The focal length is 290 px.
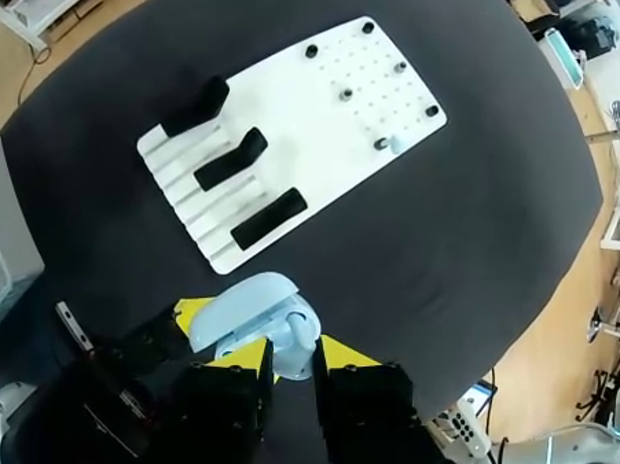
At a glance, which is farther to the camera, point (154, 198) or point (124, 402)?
point (154, 198)

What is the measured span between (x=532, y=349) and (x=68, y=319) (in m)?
1.870

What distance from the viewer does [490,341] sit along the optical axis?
1.063 feet

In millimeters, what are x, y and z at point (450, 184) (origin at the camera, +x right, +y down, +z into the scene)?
(159, -54, 300)

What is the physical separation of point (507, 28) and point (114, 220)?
644 millimetres

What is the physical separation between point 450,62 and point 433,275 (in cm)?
27.0

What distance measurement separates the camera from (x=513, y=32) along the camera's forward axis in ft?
1.055

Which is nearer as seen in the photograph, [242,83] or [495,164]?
[242,83]

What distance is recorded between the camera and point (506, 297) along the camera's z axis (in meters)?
0.325

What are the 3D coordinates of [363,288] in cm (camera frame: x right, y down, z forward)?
(5.4, 5.8, 28.8)

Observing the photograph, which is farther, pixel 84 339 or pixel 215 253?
pixel 215 253

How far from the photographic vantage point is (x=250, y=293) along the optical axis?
10.3cm

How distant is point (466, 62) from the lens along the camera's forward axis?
30.1 cm

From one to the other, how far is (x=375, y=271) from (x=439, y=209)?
100 millimetres

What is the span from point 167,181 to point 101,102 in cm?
13.6

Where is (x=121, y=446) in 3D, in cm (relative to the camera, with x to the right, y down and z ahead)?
(-10.0, 11.5, 9.8)

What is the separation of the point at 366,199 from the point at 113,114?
28.3 centimetres

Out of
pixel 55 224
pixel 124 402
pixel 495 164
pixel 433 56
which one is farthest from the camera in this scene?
pixel 495 164

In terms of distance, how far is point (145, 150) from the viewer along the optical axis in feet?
0.784

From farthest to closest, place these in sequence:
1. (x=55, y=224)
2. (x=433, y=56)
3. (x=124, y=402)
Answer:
(x=433, y=56)
(x=55, y=224)
(x=124, y=402)

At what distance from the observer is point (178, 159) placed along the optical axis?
246 millimetres

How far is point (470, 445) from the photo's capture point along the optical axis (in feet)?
1.162

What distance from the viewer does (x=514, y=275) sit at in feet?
1.069
